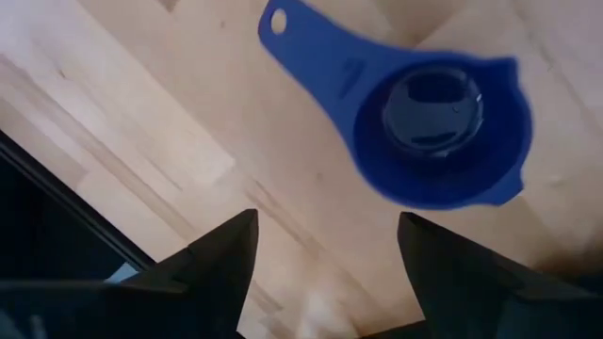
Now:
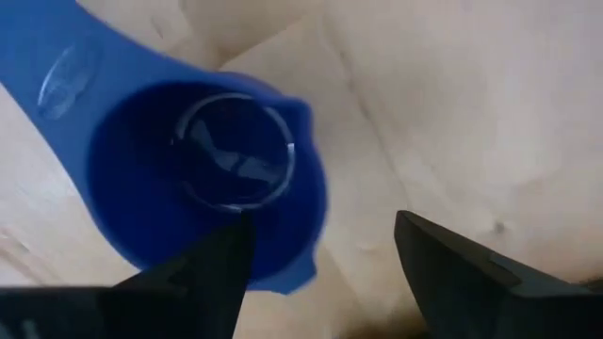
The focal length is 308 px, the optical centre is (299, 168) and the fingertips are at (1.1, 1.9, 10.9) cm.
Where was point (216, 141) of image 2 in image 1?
[418, 103]
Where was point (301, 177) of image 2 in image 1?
[502, 116]
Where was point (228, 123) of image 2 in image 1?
[427, 87]
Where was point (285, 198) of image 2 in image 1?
[479, 137]
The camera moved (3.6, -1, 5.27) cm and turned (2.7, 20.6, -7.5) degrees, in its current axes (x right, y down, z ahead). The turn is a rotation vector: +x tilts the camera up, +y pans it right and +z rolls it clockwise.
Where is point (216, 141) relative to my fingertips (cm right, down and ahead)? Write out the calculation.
In image 1: (418, 103)
Lens distortion: small
Corrected for the turn = (418, 103) rotated by (-2.7, -20.6, 7.5) degrees = (307, 130)
Parallax in x = 307 - 216 = 91 px
Pixels from centre = 307 - 299 = 8 px
Depth = (focal length × move right - pixels from centre × move ahead) / parallax = (308 × 3.6 - 8 × 5.27) / 91 = (1108.8 - 42.16) / 91 = 1066.64 / 91 = 11.7 cm
Right of the camera = (x - centre x) × depth / focal length = (216 - 299) × 11.7 / 308 = -3.2 cm
Down from the camera = (y - centre y) × depth / focal length = (141 - 168) × 11.7 / 308 = -1.0 cm
From the fingertips = (right, down, depth) - fingertips = (-3.2, -1.0, 11.7) - (1.1, 1.9, 10.9) = (-4.3, -2.9, 0.8) cm
Between the fingers? no
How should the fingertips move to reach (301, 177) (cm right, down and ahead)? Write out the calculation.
In image 1: (502, 116)
Lens distortion: small
Corrected for the turn = (502, 116) rotated by (-2.7, -20.6, 7.5) degrees = (372, 154)
Parallax in x = 372 - 301 = 71 px
Pixels from centre = 372 - 299 = 73 px
Depth = (focal length × move right - pixels from centre × move ahead) / parallax = (308 × 3.6 - 73 × 5.27) / 71 = (1108.8 - 384.71) / 71 = 724.09 / 71 = 10.2 cm
Right of the camera = (x - centre x) × depth / focal length = (301 - 299) × 10.2 / 308 = 0.1 cm
Down from the camera = (y - centre y) × depth / focal length = (177 - 168) × 10.2 / 308 = 0.3 cm
From the fingertips = (right, down, depth) - fingertips = (0.1, 0.3, 10.2) - (1.1, 1.9, 10.9) = (-1.0, -1.6, -0.7) cm
Between the fingers? maybe
